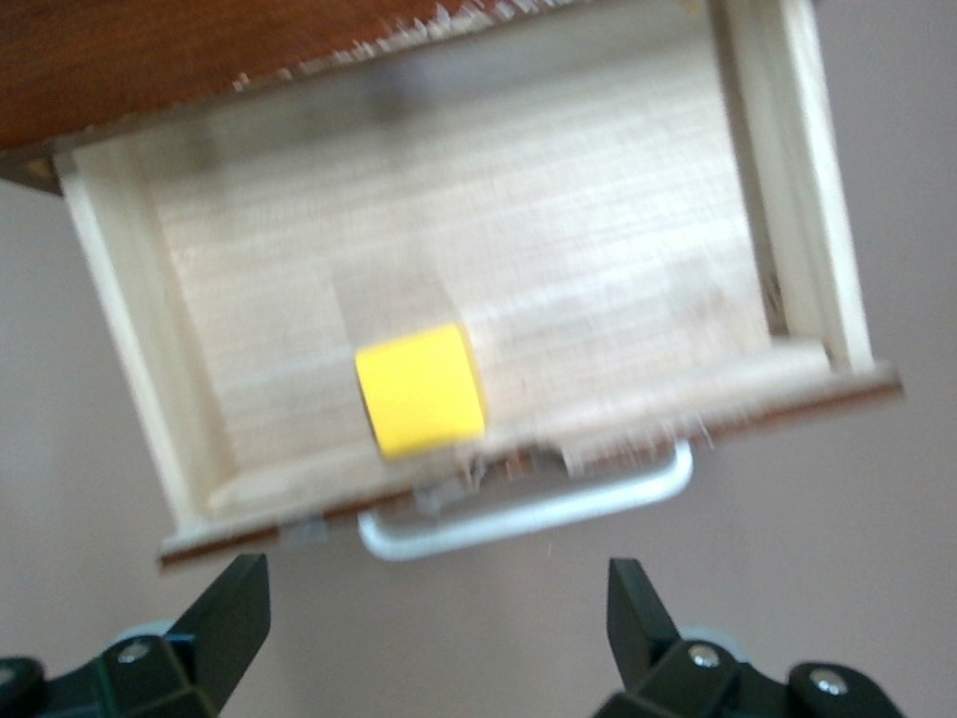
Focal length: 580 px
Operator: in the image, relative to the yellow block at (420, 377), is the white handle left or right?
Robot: right
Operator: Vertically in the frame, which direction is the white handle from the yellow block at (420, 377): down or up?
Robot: down
